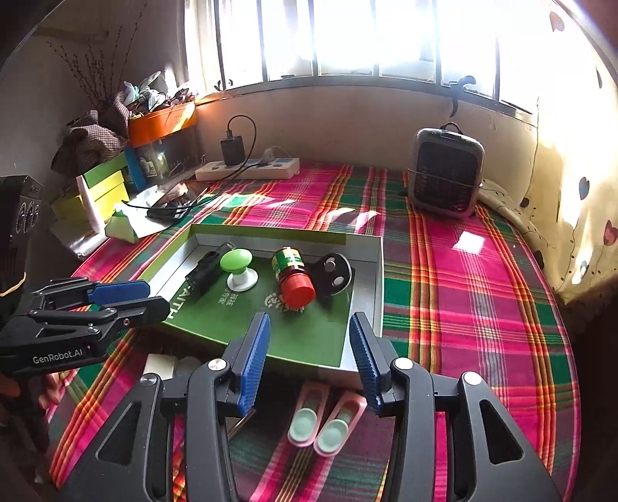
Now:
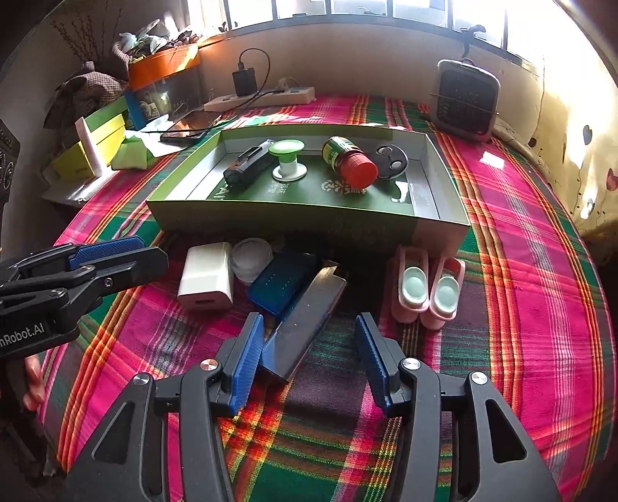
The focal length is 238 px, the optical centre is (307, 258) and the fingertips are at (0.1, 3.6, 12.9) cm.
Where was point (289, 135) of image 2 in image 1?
[249, 237]
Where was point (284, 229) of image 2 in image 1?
[214, 353]
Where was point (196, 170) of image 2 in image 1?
[167, 264]
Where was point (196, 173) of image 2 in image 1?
[168, 267]
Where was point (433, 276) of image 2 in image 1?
[327, 416]
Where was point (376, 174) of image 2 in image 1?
[313, 296]
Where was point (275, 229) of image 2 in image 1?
[210, 351]
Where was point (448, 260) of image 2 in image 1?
[348, 402]
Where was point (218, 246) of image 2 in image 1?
[167, 358]
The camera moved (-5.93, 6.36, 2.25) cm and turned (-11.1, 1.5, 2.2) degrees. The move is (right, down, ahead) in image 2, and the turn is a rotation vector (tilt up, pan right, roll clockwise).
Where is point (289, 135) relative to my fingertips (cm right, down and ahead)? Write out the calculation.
Match in image 1: (249, 237)
Lens distortion: too large to triangulate
Depth by eye ≈ 24.4 cm
Right of the camera ≈ -2.0 cm
Down from the camera ≈ -14.0 cm
Offset = (right, down, depth) - fingertips = (-2.0, -14.0, 24.4) - (0.1, 3.6, 12.9) = (-2.1, -17.6, 11.5) cm
Between the fingers? no
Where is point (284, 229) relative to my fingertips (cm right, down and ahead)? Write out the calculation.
Match in image 1: (214, 353)
Lens distortion: too large to triangulate
Depth by eye ≈ 15.7 cm
Right of the camera = (x - centre x) × depth / focal length = (284 - 307) × 15.7 / 238 = -1.5 cm
Down from the camera = (y - centre y) × depth / focal length = (229 - 258) × 15.7 / 238 = -1.9 cm
Offset = (right, down, depth) - fingertips = (-1.5, -1.9, 15.7) - (0.1, 3.6, 12.9) = (-1.6, -5.5, 2.8) cm
Between the fingers? no
